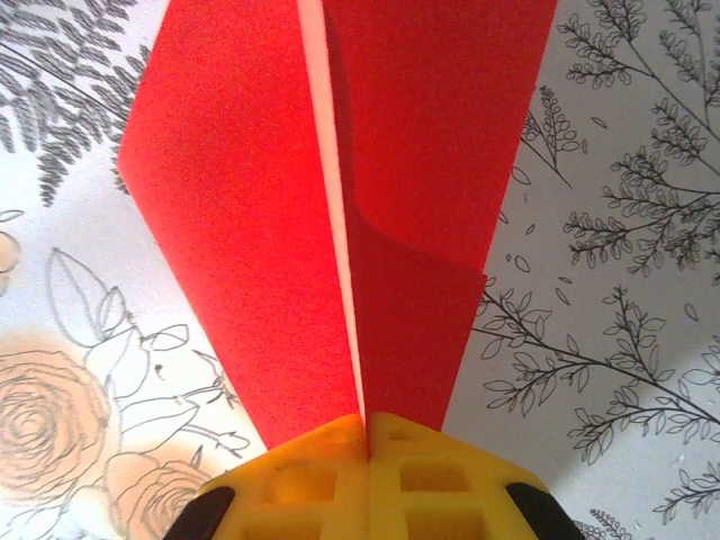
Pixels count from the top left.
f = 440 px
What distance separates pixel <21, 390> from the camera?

around 10.8 cm

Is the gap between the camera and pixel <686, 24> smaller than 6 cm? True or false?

false

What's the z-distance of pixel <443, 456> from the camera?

around 7.1 cm

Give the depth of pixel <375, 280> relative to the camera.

around 11.3 cm

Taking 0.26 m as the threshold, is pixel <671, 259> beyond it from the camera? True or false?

false

